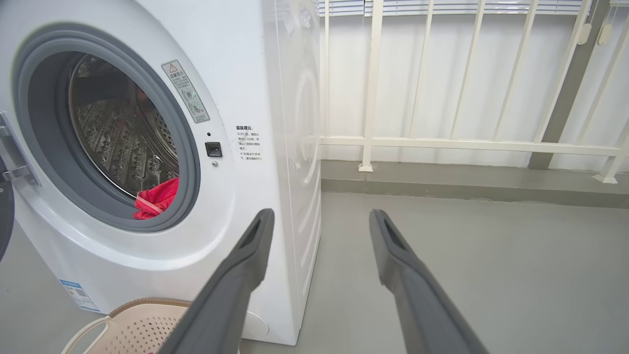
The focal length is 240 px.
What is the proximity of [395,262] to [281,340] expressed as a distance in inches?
20.94

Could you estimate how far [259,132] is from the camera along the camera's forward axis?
310 millimetres

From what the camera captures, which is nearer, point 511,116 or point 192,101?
point 192,101

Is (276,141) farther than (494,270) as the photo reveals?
No

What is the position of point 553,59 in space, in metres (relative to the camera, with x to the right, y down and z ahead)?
(1.013, -0.493, 0.962)

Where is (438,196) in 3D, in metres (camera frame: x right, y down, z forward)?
(0.582, 0.100, 1.122)

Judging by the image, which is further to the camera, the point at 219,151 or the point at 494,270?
the point at 494,270

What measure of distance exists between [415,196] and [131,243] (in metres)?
1.081

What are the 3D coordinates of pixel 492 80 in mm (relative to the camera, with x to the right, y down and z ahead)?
(788, -421, 1038)

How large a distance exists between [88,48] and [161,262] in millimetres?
383

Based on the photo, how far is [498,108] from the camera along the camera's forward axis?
3.549ft

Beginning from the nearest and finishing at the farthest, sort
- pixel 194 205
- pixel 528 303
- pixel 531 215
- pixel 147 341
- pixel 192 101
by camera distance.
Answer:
1. pixel 192 101
2. pixel 194 205
3. pixel 147 341
4. pixel 528 303
5. pixel 531 215

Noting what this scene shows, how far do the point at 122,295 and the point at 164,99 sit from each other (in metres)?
0.478

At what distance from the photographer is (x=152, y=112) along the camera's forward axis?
0.670 meters

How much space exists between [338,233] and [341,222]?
6.5cm

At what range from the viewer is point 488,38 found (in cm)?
97.2

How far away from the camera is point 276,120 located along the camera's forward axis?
31.8 centimetres

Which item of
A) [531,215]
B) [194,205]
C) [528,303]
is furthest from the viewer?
[531,215]

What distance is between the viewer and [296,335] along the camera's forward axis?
1.657 feet

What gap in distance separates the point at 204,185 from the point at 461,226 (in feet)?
3.051

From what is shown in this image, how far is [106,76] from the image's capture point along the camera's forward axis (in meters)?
0.550

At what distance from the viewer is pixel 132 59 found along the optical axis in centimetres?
31.0

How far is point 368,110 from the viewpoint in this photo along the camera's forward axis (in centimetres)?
106.3
